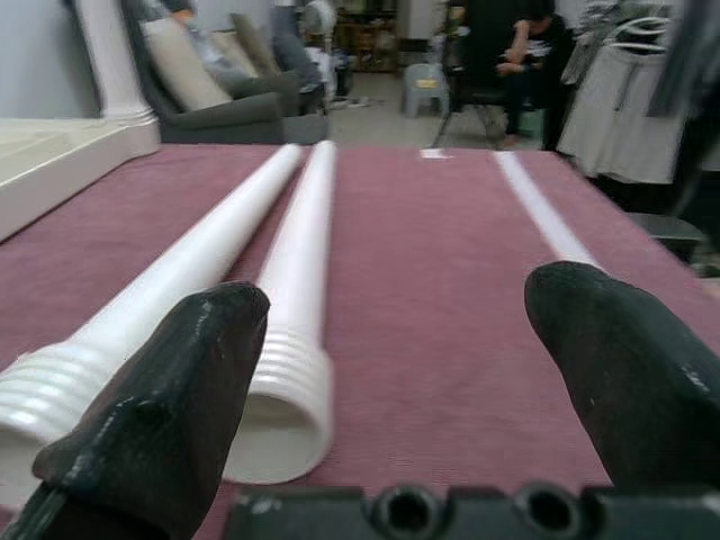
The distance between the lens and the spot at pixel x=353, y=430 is 180 mm.
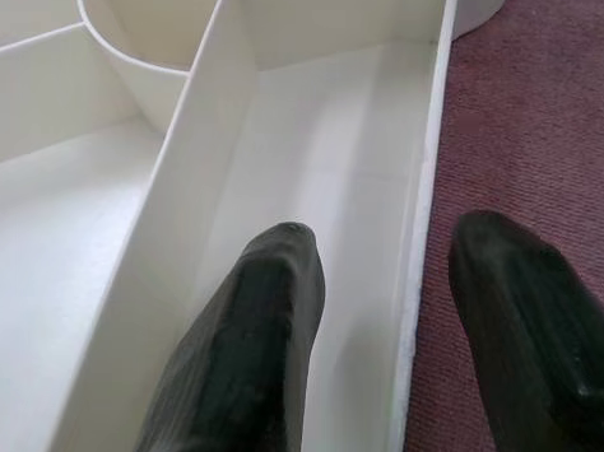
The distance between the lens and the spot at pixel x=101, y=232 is 149 mm.
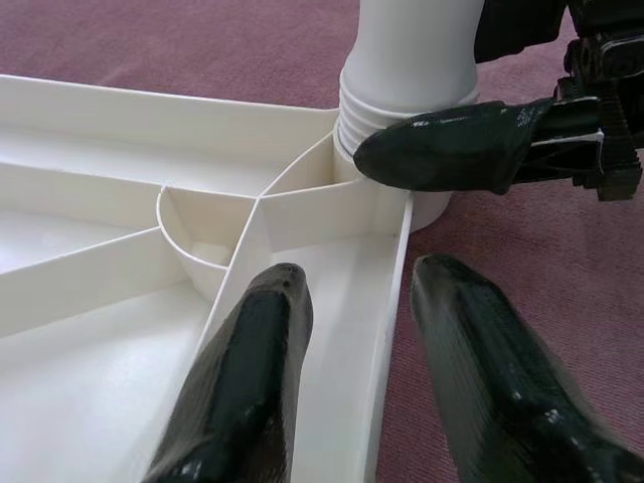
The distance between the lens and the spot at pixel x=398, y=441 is 121 mm.
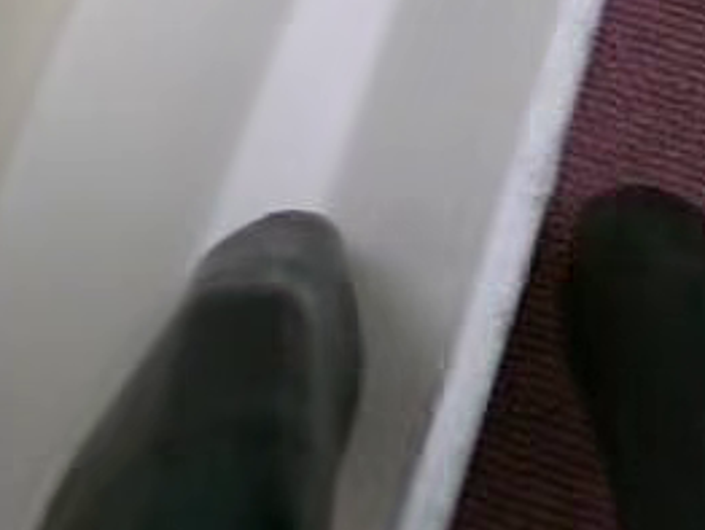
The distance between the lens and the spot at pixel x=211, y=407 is 68 mm.
